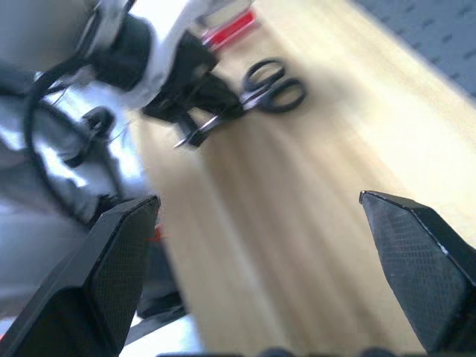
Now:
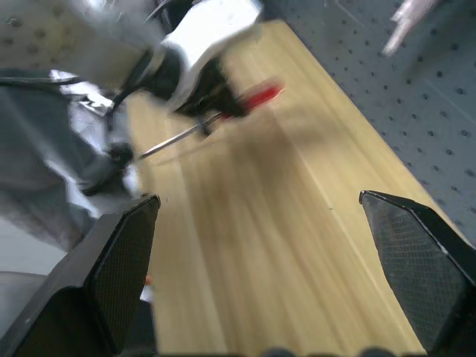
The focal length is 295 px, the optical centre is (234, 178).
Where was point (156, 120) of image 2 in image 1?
hidden
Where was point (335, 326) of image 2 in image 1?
[351, 211]
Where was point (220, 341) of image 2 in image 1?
[227, 245]
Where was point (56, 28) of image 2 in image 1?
out of view
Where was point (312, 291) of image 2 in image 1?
[322, 182]
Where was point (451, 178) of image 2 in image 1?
[465, 40]
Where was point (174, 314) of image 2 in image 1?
[173, 226]
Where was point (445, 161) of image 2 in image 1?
[458, 21]
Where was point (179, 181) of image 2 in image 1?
hidden
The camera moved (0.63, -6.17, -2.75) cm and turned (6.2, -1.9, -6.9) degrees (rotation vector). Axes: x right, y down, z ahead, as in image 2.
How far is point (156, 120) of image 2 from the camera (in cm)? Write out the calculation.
Match in image 1: hidden, so can't triangulate
Depth by eye ~ 40.0 cm
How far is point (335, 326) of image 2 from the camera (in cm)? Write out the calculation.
Match in image 1: (351, 211)
Lens distortion: small
With the camera's turn undone = (351, 211) rotated by (-6.2, 1.9, 6.9) degrees = (358, 260)
Shift in y = 260 - 326 = -66 px
Pixels from centre = 260 - 178 = 82 px
Depth = (focal length * move down - pixels from centre * move ahead) / shift = (295 * (-6.17) - 82 * (-2.75)) / (-66) = (-1820.15 - (-225.5)) / (-66) = -1594.65 / (-66) = 24.2 cm
